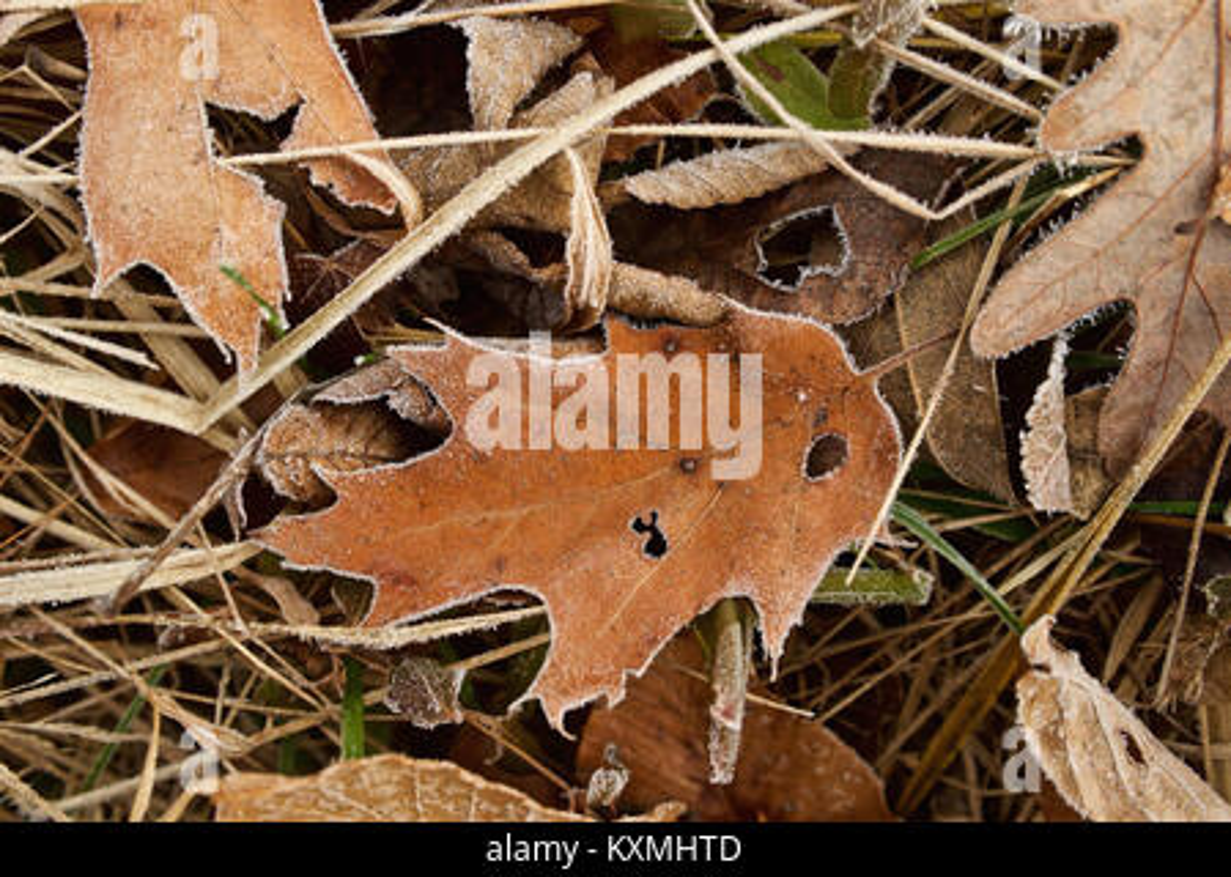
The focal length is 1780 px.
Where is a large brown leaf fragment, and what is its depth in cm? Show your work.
Position in the image: (618, 497)
Edges: (272, 546), (897, 442)
Size in the image = sqrt((897 - 272)^2 + (546 - 442)^2) = 634 px
Real size ≈ 12.0 cm
Depth = focal length * real size / size in the image = 1780 * 12.0 / 634 = 33.7 cm
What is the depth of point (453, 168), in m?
0.344
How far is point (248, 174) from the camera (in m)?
0.336
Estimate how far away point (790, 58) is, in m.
0.355
